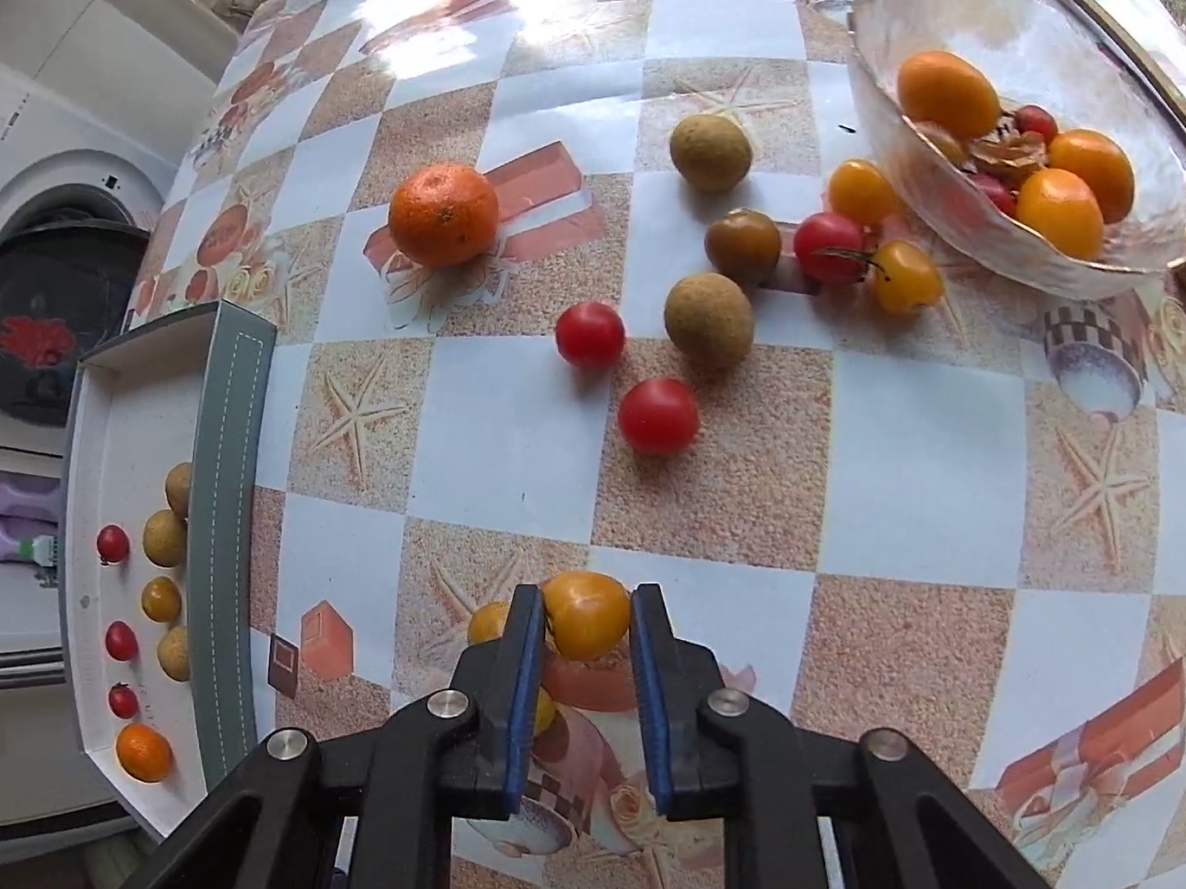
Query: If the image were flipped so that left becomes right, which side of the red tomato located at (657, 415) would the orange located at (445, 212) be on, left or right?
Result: Right.
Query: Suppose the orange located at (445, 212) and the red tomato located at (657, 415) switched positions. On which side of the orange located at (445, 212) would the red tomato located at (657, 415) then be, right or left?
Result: Left.
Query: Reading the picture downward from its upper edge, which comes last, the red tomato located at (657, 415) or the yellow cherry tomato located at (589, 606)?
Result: The yellow cherry tomato.
